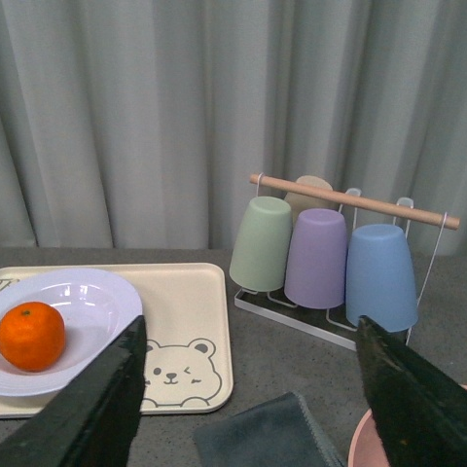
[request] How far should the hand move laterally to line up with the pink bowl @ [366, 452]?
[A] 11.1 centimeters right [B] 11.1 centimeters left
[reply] A
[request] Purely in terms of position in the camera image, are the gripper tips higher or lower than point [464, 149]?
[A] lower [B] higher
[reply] A
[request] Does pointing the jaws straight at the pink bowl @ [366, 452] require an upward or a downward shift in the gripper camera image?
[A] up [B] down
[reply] B
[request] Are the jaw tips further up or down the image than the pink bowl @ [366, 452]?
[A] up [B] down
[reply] A
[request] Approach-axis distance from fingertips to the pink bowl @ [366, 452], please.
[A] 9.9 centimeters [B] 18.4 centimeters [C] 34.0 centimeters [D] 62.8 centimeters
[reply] A
